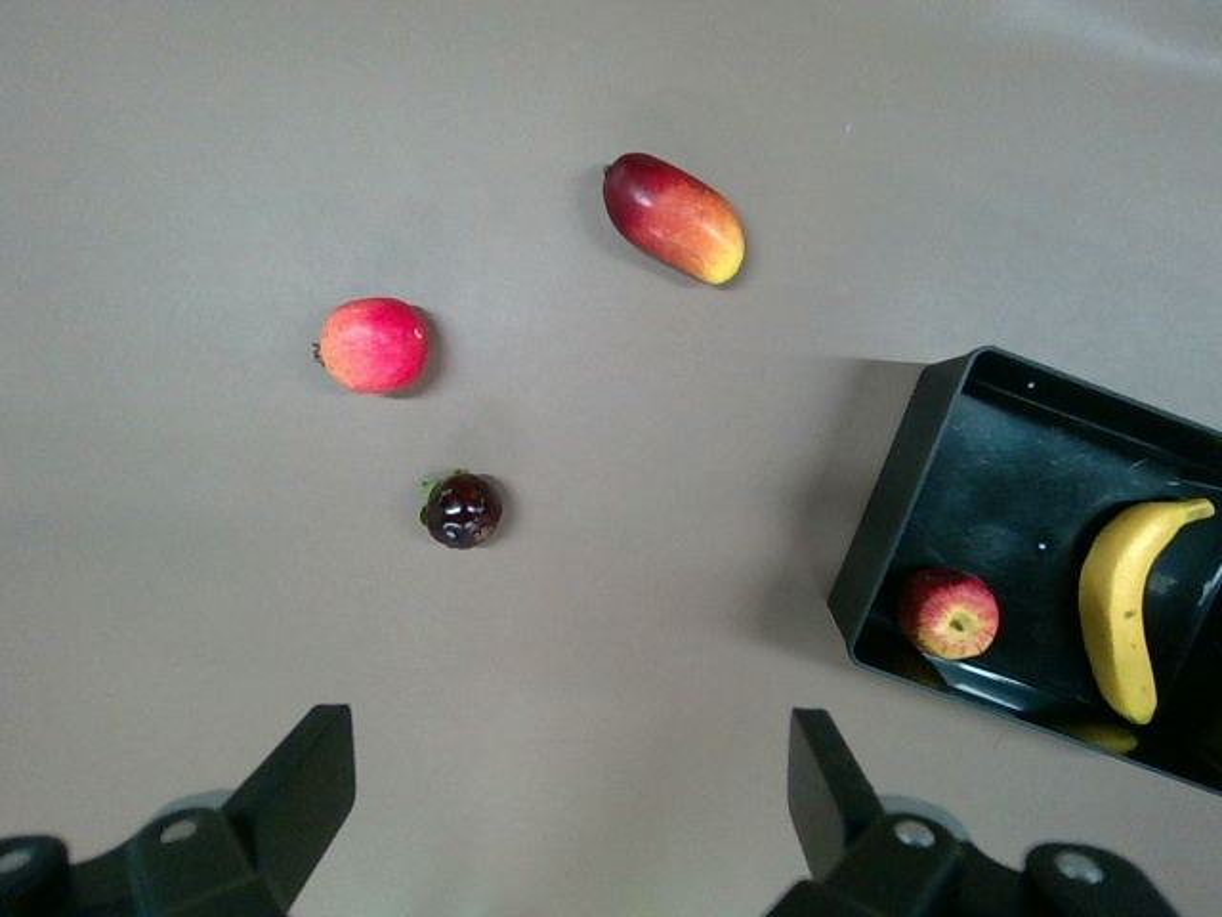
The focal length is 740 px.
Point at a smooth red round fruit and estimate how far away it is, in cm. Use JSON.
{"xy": [371, 344], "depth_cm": 54.1}
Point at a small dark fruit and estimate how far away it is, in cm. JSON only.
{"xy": [461, 514], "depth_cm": 57.4}
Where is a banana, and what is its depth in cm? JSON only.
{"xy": [1131, 543], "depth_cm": 57.0}
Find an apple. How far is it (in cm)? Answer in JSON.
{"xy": [948, 612], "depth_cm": 55.6}
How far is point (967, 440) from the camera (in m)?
0.606
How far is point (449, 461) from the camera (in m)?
0.619
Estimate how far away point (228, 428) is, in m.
0.620
